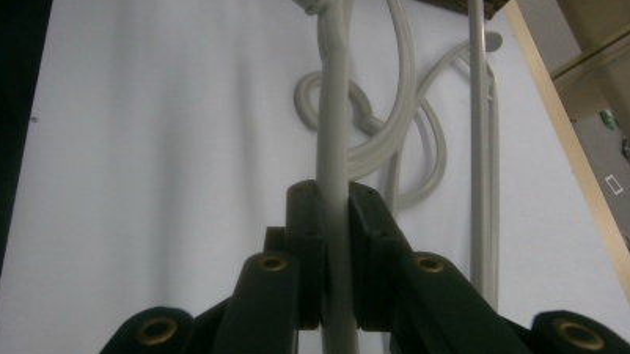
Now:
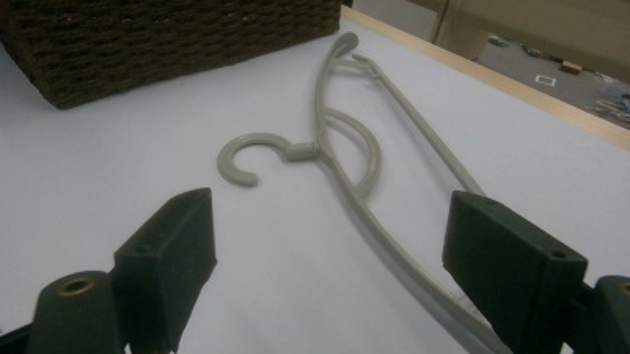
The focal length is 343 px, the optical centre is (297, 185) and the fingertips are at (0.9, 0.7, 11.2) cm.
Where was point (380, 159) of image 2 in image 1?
[436, 184]
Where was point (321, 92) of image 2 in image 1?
[431, 79]
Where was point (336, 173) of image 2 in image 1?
[392, 167]
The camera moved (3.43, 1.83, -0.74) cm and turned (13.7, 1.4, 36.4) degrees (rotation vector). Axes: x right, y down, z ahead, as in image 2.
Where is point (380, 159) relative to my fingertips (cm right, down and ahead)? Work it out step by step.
Match in image 1: (436, 184)
Lens distortion: small
Without the rotation = (436, 184) rotated by (-13.7, -1.4, -36.4) degrees = (424, 181)
Parallax in x = 424 - 380 = 44 px
Pixels from centre = 424 - 297 = 127 px
Depth = (focal length * move right - pixels from centre * move ahead) / parallax = (343 * 3.43 - 127 * (-0.74)) / 44 = (1176.49 - (-93.98)) / 44 = 1270.47 / 44 = 28.9 cm
Right of the camera = (x - centre x) * depth / focal length = (380 - 297) * 28.9 / 343 = 7.0 cm
Down from the camera = (y - centre y) * depth / focal length = (159 - 185) * 28.9 / 343 = -2.2 cm
Offset = (right, down, depth) - fingertips = (7.0, -2.2, 28.9) - (0.9, 0.7, 11.2) = (6.1, -2.9, 17.7) cm
Between the fingers? no
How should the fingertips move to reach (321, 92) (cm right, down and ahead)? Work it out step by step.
Match in image 1: (431, 79)
Lens distortion: small
Without the rotation = (431, 79) rotated by (-13.7, -1.4, -36.4) degrees = (355, 108)
Parallax in x = 355 - 321 = 34 px
Pixels from centre = 355 - 297 = 58 px
Depth = (focal length * move right - pixels from centre * move ahead) / parallax = (343 * 3.43 - 58 * (-0.74)) / 34 = (1176.49 - (-42.92)) / 34 = 1219.41 / 34 = 35.9 cm
Right of the camera = (x - centre x) * depth / focal length = (321 - 297) * 35.9 / 343 = 2.5 cm
Down from the camera = (y - centre y) * depth / focal length = (92 - 185) * 35.9 / 343 = -9.7 cm
Offset = (right, down, depth) - fingertips = (2.5, -9.7, 35.9) - (0.9, 0.7, 11.2) = (1.6, -10.4, 24.7) cm
Between the fingers? no
